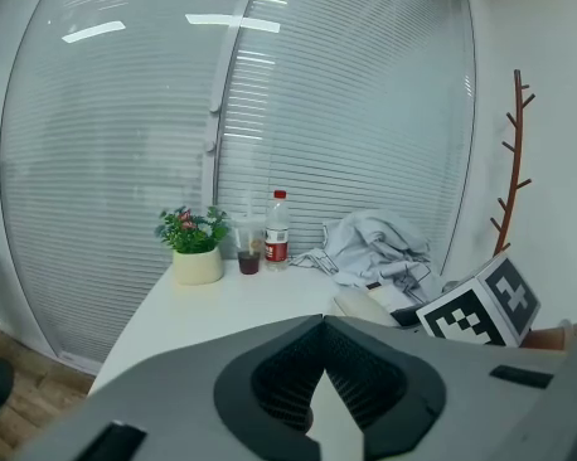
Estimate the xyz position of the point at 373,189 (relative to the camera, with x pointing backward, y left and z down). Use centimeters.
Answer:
(-61.2, -29.6, -14.5)

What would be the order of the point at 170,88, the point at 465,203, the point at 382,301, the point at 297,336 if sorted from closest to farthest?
1. the point at 297,336
2. the point at 382,301
3. the point at 170,88
4. the point at 465,203

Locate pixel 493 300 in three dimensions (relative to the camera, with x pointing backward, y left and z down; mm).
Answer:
(-78, -132, 51)

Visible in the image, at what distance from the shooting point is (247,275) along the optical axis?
518 mm

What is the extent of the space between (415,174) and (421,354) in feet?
2.524

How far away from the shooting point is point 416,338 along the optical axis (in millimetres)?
69

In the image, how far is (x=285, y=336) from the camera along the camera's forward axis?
8.4 cm

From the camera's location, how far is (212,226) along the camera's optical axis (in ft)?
1.508

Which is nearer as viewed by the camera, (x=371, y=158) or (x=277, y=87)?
(x=277, y=87)

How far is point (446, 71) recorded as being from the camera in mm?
492

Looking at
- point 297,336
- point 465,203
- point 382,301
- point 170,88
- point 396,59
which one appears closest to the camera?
point 297,336

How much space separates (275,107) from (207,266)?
464mm

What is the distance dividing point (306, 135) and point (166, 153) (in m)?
0.408

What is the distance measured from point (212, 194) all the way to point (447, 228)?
1.025 metres

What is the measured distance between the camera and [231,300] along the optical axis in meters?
0.410

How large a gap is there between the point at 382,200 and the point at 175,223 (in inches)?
25.30

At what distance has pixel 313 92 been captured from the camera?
49.1 cm

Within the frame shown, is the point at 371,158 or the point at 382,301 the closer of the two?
the point at 382,301

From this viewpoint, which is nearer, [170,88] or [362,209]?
[170,88]

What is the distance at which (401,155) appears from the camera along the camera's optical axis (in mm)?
589

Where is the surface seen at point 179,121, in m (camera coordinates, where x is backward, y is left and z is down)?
(-0.466, 0.315, -0.293)

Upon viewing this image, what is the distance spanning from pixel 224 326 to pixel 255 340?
300 millimetres

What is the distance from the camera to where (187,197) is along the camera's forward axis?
1.742ft
